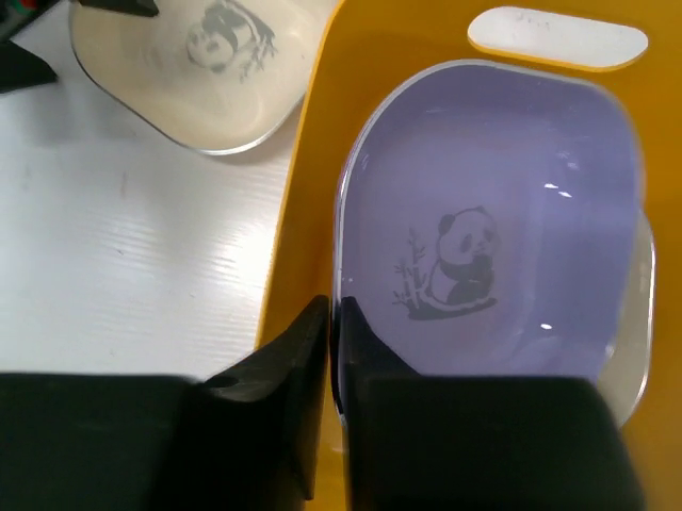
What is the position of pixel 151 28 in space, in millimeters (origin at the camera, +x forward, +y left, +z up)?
(266, 128, 144)

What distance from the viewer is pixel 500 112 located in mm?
184

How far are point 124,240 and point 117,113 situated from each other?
0.083 metres

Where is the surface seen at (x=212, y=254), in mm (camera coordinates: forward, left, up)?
(267, 88, -2)

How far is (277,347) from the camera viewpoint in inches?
3.73

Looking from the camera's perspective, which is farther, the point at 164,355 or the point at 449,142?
the point at 164,355

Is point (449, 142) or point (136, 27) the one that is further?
point (136, 27)

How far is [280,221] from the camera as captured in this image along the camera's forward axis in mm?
149

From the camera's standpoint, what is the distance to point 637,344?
0.207m

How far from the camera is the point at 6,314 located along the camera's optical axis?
0.266 metres

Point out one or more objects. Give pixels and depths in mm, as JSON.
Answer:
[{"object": "plastic bin", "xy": [320, 170], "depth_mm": 183}, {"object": "lavender plate", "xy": [490, 213], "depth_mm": 199}]

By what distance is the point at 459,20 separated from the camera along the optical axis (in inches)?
7.53

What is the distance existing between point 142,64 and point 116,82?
0.066 feet

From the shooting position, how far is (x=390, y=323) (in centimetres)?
18.4

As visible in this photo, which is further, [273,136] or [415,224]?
[273,136]

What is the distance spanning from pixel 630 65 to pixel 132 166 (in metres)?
0.288

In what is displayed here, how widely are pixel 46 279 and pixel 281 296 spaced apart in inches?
7.82

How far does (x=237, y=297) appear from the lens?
26.6cm
